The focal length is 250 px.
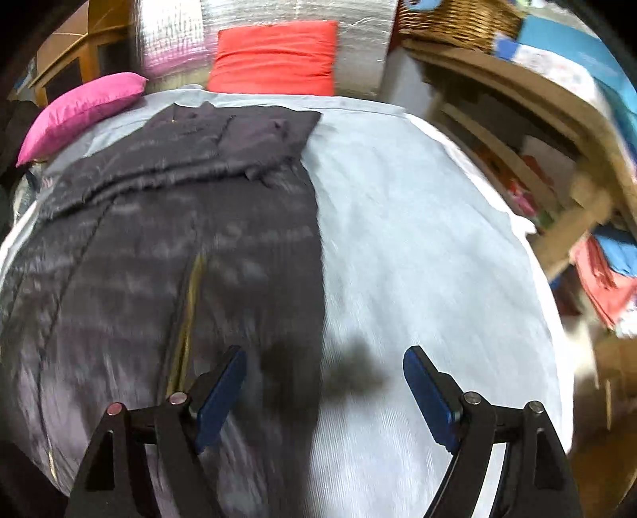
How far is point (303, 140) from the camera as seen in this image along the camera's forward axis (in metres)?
0.279

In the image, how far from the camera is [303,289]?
6.86 inches

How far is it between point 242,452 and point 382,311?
14.3 centimetres

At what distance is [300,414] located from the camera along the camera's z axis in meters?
0.132

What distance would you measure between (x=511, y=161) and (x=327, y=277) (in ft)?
2.158

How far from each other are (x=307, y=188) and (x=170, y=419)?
8.98 inches

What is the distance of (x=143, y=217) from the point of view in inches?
8.24

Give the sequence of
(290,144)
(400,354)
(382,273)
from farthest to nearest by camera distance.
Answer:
(290,144), (382,273), (400,354)

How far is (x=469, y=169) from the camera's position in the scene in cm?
37.3

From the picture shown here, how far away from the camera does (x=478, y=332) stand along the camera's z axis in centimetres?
18.6

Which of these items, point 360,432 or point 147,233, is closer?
point 360,432

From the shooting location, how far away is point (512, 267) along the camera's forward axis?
0.234 meters

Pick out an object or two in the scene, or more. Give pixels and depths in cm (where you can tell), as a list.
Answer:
- wicker basket [449, 16]
- sheet [418, 238]: 24.0 cm

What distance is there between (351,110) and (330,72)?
0.263 meters

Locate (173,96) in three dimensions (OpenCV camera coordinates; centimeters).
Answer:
(-36.5, -45.9, 40.7)

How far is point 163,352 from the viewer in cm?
14.1

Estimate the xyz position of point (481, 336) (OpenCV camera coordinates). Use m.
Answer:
(0.147, 0.052, 0.184)

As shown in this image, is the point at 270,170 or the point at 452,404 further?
the point at 270,170
